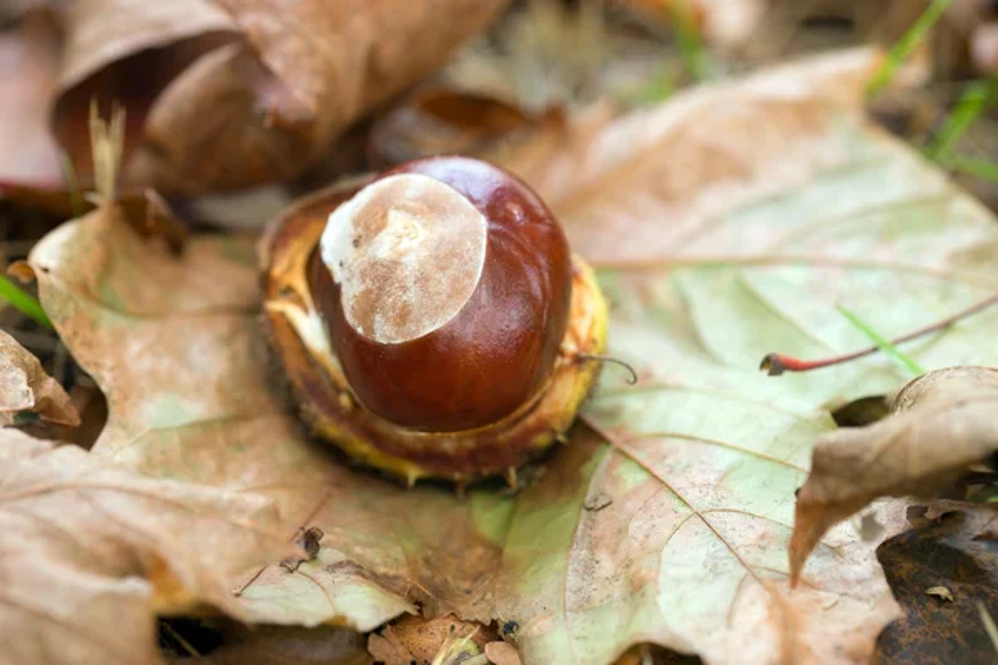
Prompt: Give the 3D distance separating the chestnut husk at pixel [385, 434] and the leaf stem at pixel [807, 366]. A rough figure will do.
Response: 6 cm.

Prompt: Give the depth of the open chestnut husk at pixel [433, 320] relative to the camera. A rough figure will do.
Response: 16 cm.

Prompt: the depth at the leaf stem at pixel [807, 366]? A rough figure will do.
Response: 17 cm.

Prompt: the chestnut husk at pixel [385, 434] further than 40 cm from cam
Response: No.

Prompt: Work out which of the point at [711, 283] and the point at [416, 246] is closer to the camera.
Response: The point at [416, 246].

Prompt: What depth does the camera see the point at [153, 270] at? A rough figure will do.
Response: 18 cm.

